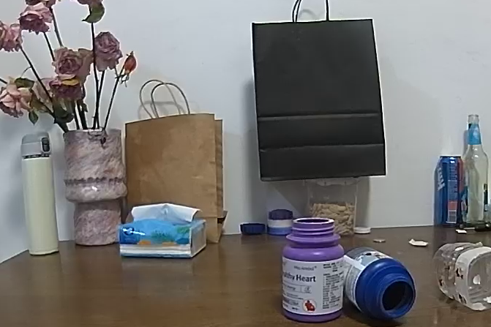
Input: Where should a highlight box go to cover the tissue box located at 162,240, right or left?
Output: Left.
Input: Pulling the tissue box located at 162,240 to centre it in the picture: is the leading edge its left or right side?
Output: Right.
